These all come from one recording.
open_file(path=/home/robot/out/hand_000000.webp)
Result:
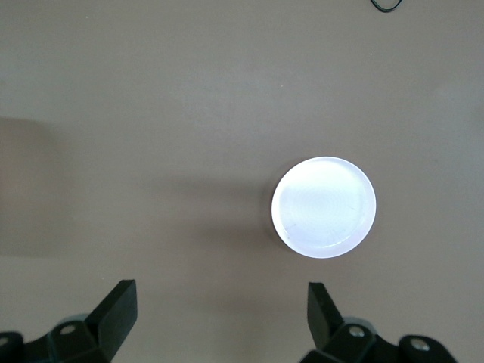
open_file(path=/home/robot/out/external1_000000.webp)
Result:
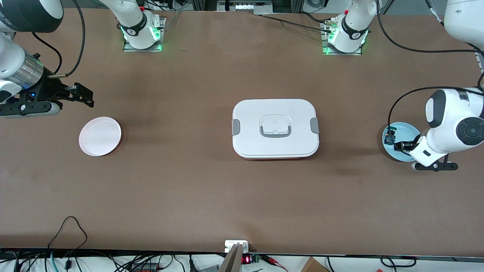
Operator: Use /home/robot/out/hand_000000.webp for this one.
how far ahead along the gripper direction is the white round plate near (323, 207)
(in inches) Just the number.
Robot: 14.2
